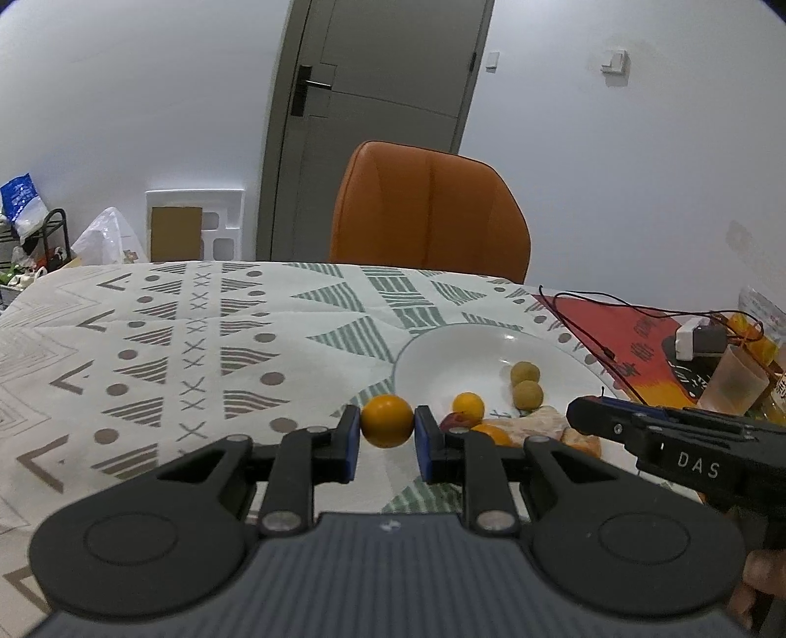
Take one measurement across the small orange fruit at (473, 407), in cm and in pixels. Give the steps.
Actual span: about 2.5 cm
Opposite edges: (455, 397), (484, 414)
Apparent span = sqrt((484 - 455)^2 + (414 - 397)^2) = 34 px
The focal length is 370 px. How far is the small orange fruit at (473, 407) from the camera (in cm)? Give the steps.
Depth = focal length * actual span / apparent span = 370 * 2.5 / 34 = 27.2 cm
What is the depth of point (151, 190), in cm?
127.4
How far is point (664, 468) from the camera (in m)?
0.11
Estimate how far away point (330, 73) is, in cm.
125.5
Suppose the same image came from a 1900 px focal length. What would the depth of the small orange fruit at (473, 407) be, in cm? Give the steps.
Depth = focal length * actual span / apparent span = 1900 * 2.5 / 34 = 139.7 cm
